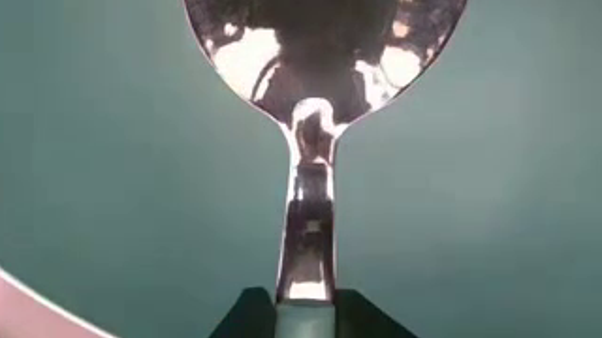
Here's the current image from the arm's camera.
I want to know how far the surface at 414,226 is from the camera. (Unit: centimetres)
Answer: 15.6 centimetres.
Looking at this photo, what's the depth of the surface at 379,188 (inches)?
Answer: 6.2 inches.
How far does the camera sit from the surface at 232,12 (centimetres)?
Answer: 10.2 centimetres.
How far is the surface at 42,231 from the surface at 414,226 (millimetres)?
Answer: 90 millimetres.
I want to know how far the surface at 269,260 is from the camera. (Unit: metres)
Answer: 0.157 metres.
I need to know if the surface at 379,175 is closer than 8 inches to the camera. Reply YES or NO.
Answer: YES.
